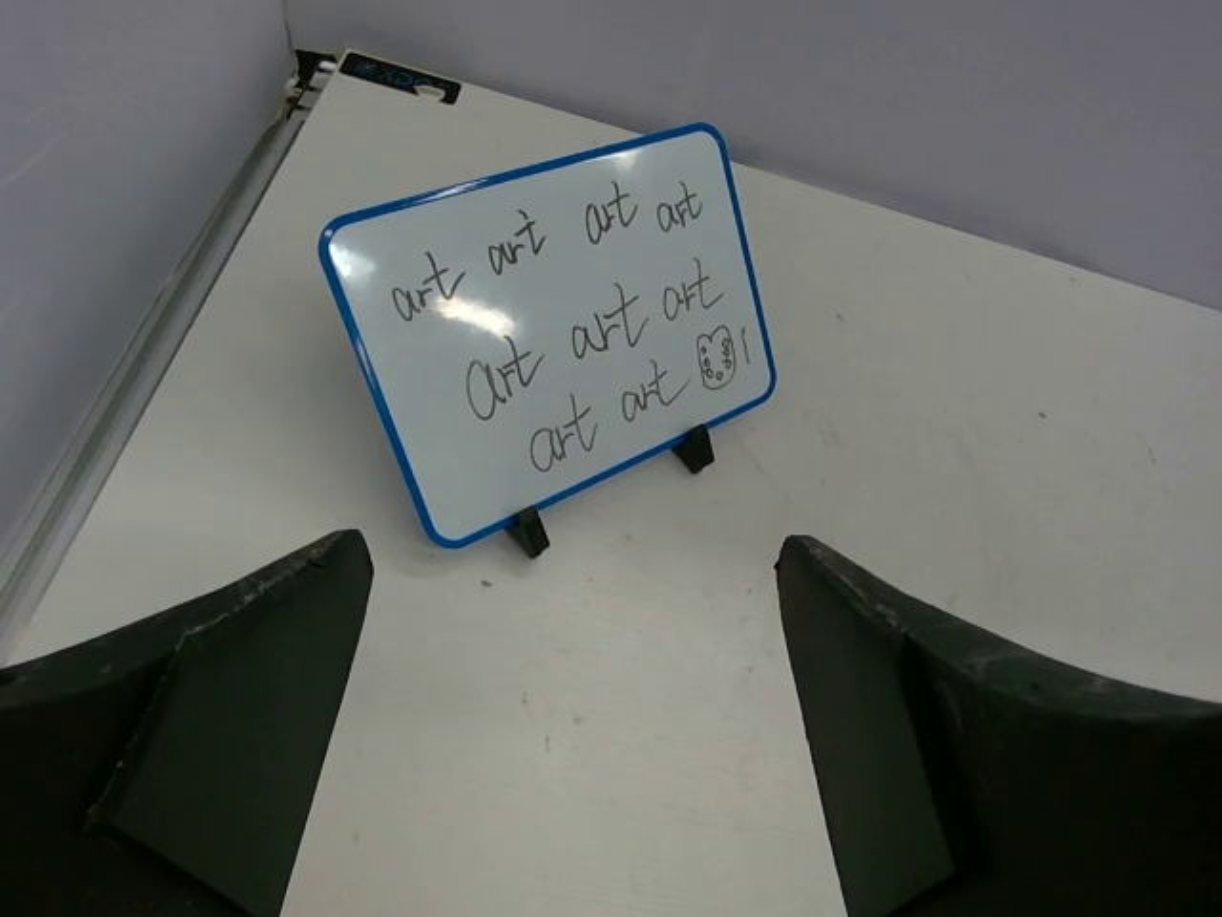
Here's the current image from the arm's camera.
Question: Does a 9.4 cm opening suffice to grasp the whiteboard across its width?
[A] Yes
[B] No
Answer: [B]

